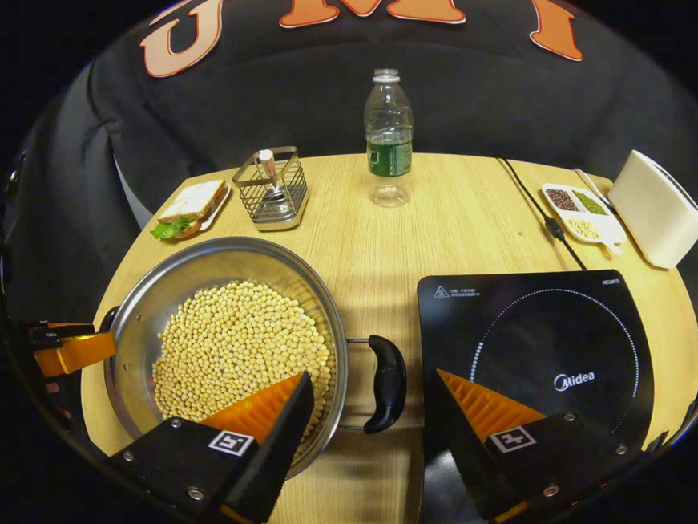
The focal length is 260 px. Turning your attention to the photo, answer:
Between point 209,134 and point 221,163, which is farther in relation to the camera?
point 221,163

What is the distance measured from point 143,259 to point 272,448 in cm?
48.4

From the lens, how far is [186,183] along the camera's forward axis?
23.48 inches

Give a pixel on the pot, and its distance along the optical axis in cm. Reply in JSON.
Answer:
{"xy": [226, 333], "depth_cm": 24.7}

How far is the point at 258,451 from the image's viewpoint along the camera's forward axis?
6.4cm

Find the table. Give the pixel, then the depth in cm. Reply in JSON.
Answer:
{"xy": [446, 229], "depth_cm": 34.3}

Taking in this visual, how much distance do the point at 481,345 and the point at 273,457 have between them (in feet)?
0.57

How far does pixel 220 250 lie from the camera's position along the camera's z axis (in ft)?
0.83

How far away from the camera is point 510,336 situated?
0.583 ft

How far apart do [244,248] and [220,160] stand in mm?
527

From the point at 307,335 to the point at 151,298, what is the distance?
0.637 feet

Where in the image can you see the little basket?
(272, 187)

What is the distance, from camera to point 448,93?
42.0 centimetres

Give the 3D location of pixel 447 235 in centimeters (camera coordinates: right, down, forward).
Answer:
(13.1, -4.2, 33.4)

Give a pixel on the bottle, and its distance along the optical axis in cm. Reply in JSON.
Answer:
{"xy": [389, 148], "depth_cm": 31.4}

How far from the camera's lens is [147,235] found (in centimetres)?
43.8

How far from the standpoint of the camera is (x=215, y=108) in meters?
0.47

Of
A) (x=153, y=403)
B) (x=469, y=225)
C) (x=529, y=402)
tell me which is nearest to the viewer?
(x=529, y=402)

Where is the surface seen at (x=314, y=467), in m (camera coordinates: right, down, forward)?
(-0.033, 0.198, 0.159)

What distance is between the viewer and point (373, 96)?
0.882ft

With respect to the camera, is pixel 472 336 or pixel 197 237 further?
pixel 197 237

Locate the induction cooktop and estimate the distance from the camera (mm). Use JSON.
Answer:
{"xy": [542, 349], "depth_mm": 163}
